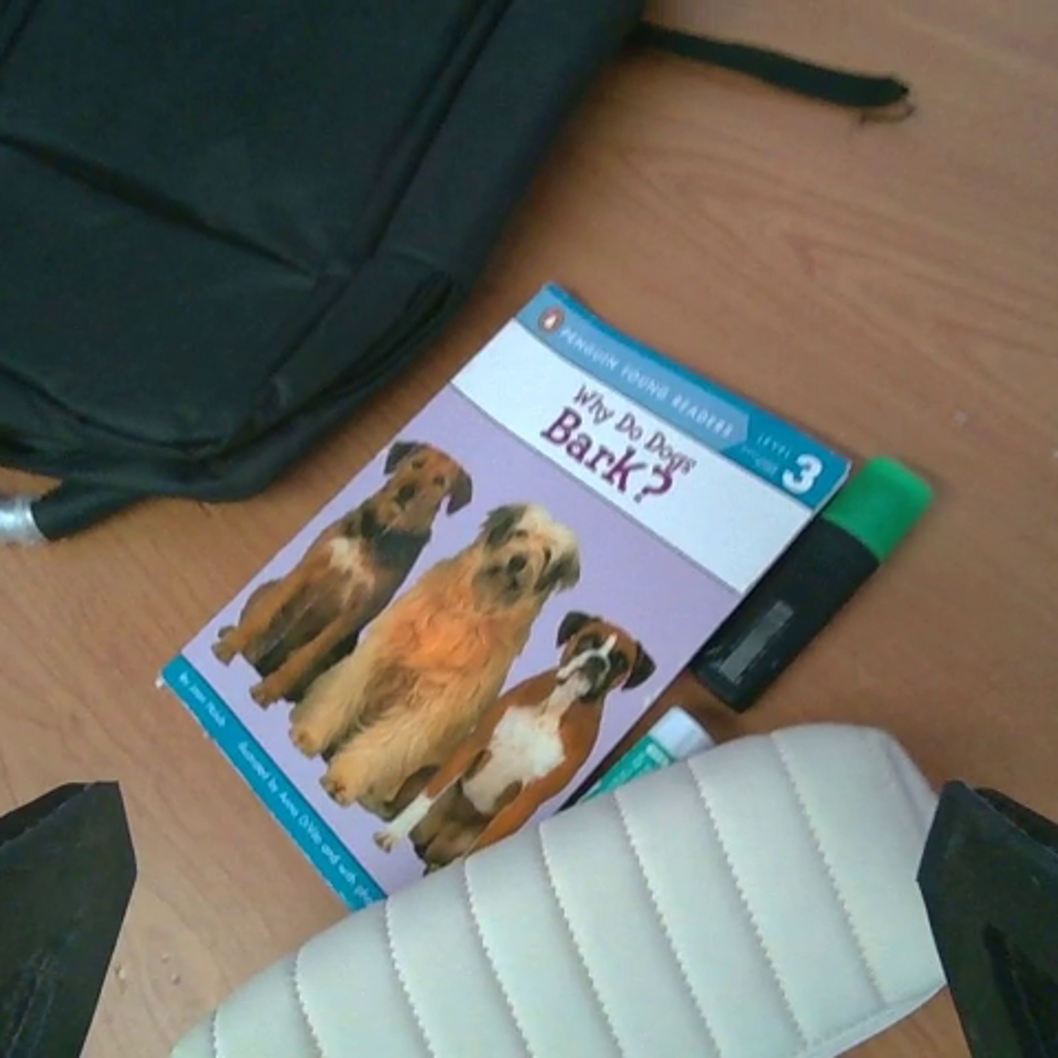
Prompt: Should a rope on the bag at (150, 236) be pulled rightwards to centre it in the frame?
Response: Yes.

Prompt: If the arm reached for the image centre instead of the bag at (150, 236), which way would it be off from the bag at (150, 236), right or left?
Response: Right.

